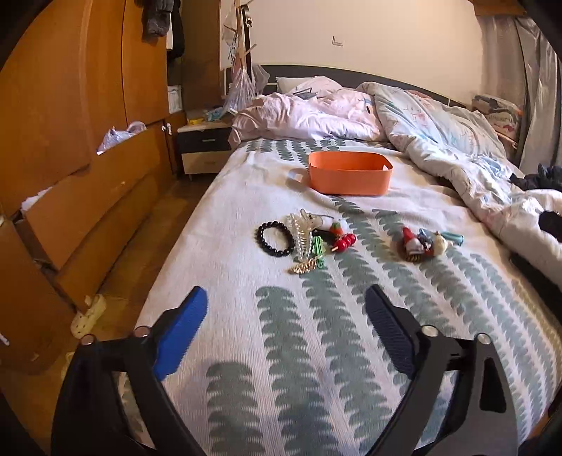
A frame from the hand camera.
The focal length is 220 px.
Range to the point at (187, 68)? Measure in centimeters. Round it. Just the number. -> 127
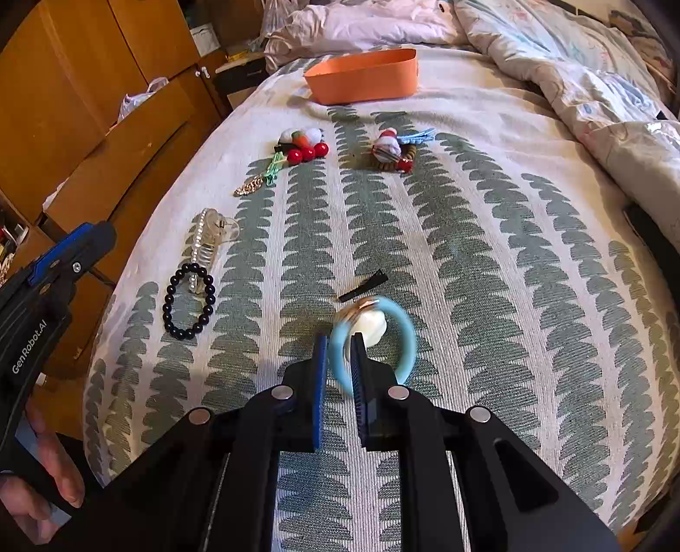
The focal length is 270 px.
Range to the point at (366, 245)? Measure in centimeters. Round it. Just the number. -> 22
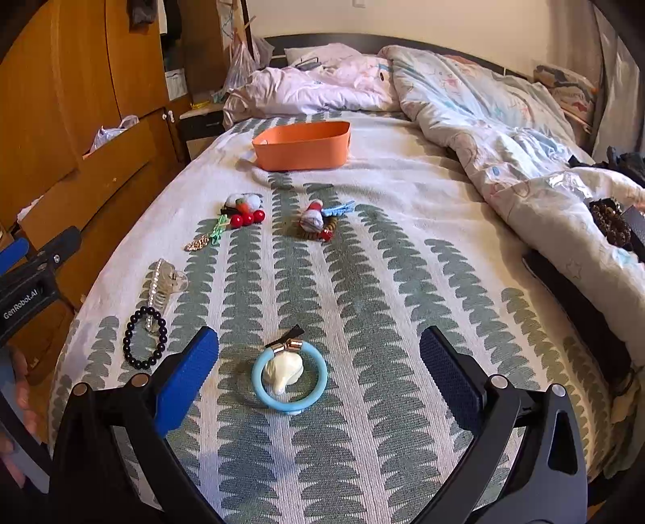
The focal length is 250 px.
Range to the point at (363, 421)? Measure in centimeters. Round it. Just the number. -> 17
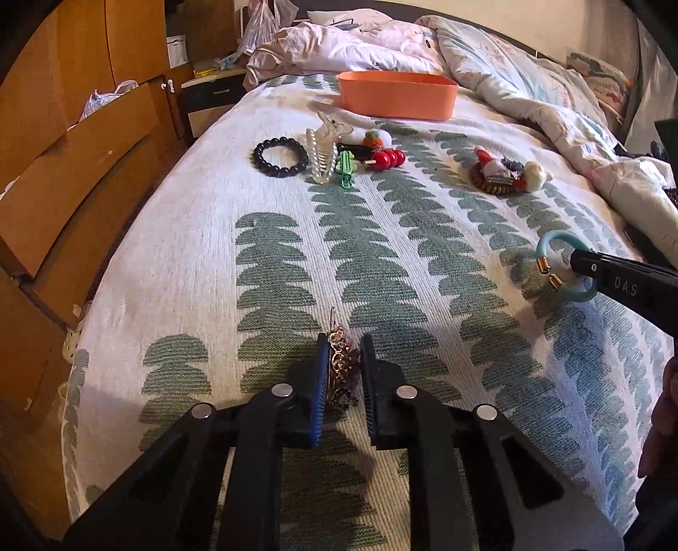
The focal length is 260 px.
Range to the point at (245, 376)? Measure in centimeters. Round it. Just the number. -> 12
